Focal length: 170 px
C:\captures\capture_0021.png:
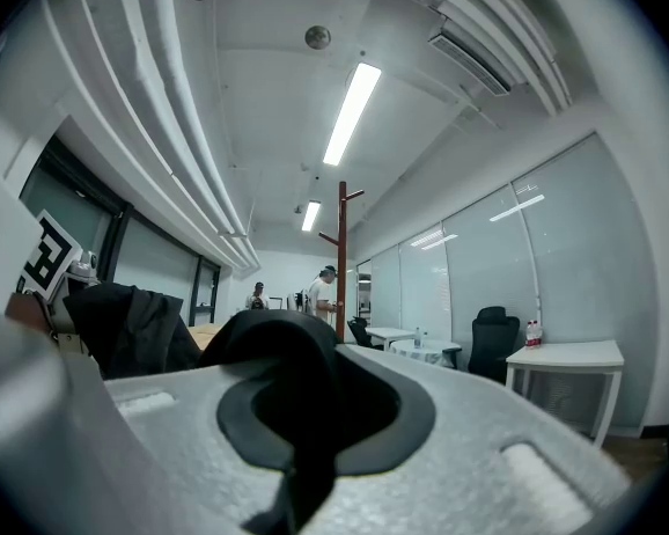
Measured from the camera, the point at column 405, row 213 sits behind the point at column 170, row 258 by 1.40m.
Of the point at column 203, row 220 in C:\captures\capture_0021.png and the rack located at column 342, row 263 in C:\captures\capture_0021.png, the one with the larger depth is the point at column 203, row 220 in C:\captures\capture_0021.png.
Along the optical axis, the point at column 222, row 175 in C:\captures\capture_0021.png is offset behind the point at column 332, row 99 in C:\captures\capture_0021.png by 0.56m.
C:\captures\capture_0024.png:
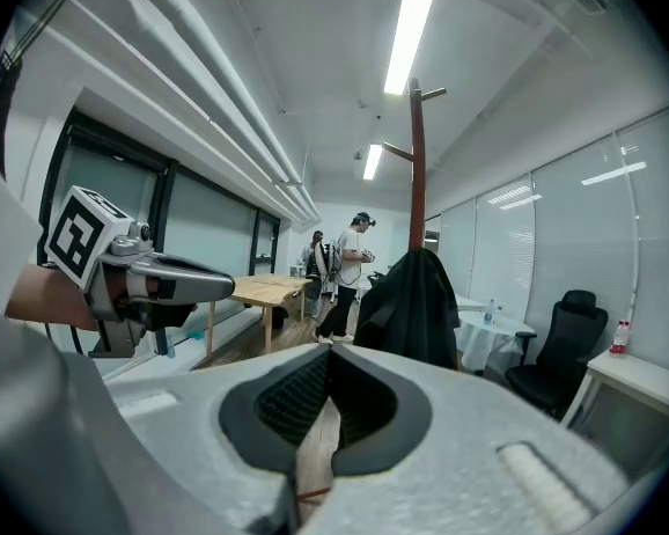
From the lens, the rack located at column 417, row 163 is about 0.40m away.
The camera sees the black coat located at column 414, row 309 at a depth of 0.32m.
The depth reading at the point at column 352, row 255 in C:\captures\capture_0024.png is 2.07m.
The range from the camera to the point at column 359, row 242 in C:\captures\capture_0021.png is 5.22m.
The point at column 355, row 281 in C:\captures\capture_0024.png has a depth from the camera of 2.22m.
